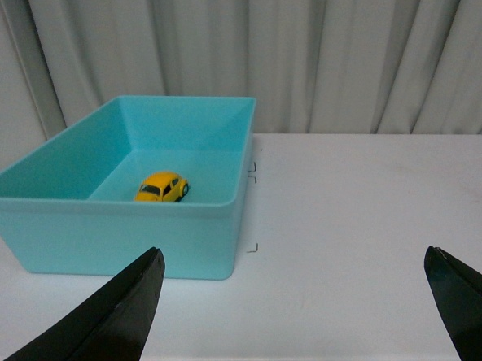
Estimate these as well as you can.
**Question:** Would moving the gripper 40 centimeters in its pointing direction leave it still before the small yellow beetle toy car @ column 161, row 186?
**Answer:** No.

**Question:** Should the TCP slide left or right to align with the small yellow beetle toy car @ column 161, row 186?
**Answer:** Relative to the gripper, the small yellow beetle toy car @ column 161, row 186 is on the left.

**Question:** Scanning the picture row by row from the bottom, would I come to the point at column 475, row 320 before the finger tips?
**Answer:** Yes.

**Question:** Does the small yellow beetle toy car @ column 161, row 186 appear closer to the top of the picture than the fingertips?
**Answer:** Yes.

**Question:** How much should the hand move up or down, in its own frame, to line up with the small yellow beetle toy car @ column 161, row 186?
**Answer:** The up/down move of the end effector in its own frame that lines it up with the small yellow beetle toy car @ column 161, row 186 is 13.9 centimeters down.

